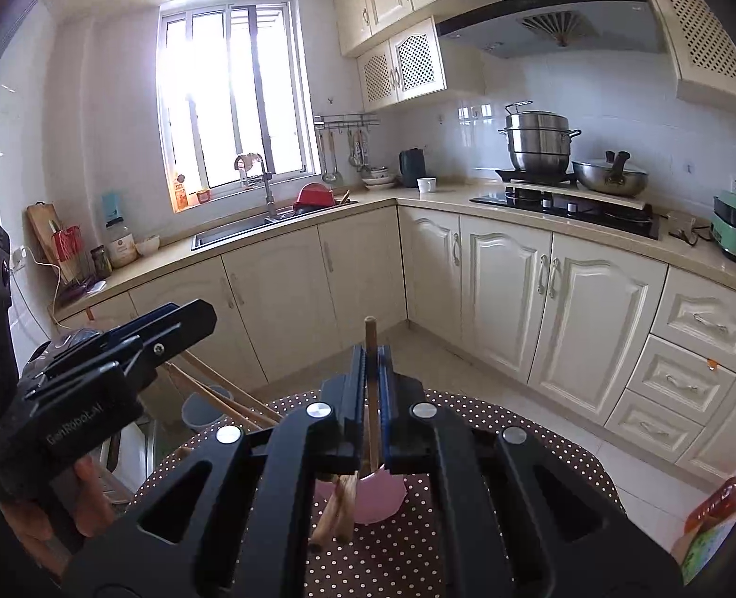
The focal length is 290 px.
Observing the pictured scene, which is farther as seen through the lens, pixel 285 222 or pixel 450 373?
pixel 450 373

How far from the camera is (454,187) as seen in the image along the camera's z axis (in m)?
1.495

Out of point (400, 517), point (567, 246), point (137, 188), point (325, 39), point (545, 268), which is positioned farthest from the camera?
point (325, 39)

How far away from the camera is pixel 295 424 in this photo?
2.95 inches

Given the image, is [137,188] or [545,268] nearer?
[545,268]

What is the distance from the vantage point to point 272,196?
1457mm

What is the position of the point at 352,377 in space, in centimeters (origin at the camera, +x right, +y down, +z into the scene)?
(-0.6, 2.8, 10.0)

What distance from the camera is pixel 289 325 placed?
130.5cm

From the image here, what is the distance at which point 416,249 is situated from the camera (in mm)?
1419

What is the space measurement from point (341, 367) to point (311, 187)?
95.7 cm

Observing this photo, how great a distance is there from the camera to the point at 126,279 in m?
0.842

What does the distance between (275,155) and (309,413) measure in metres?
1.890

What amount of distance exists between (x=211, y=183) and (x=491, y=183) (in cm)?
166.5

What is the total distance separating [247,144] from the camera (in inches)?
58.37

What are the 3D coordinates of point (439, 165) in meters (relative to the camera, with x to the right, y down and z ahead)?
(0.486, -0.902, 1.781)

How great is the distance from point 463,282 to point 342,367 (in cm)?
75.3

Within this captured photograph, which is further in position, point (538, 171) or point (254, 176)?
point (254, 176)

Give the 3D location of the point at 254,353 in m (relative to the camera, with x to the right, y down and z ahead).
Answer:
(-0.524, 0.255, 1.248)

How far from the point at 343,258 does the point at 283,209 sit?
1.839ft

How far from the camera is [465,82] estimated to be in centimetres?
114.4

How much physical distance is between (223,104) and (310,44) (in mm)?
698

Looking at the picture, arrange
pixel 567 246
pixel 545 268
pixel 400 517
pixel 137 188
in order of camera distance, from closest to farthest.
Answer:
1. pixel 400 517
2. pixel 567 246
3. pixel 545 268
4. pixel 137 188

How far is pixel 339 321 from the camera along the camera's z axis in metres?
1.459
